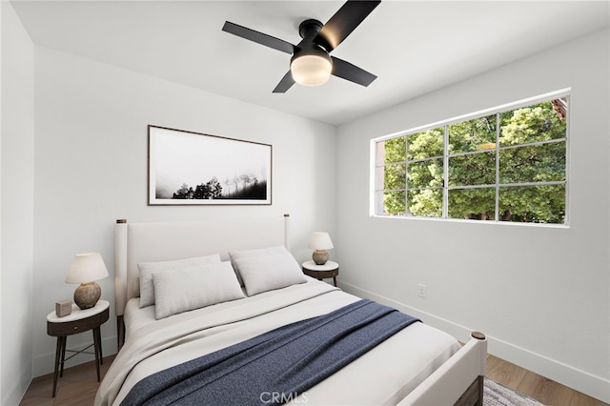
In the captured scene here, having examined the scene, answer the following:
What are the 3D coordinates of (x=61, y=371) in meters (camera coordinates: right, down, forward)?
(-1.87, 1.29, 2.00)

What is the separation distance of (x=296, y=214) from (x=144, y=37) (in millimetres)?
2385

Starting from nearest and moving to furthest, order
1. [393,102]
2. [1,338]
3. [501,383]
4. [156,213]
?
[1,338]
[501,383]
[156,213]
[393,102]

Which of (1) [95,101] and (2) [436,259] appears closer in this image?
(1) [95,101]

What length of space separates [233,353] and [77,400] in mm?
1390

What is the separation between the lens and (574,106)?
193 centimetres

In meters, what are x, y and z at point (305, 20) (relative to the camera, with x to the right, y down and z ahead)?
(0.00, -1.21, 1.72)

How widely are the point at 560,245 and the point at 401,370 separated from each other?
5.63ft

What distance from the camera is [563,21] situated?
1.74 meters

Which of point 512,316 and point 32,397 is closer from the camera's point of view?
point 32,397

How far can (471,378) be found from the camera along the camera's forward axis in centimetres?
138

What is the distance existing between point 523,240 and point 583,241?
0.35 meters

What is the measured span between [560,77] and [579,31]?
0.29 m

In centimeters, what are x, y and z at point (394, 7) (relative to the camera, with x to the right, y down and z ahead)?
(55, -121, 161)

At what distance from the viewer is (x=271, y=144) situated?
3275mm

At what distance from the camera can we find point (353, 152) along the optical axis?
147 inches

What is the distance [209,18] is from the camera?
1722 millimetres

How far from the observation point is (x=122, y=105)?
235 cm

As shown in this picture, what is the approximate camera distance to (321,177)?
3.83 metres

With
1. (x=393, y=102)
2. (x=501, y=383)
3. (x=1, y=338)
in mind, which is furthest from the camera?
(x=393, y=102)

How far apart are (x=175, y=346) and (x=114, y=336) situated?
1362 millimetres

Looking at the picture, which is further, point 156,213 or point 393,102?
point 393,102

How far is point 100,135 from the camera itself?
2260mm
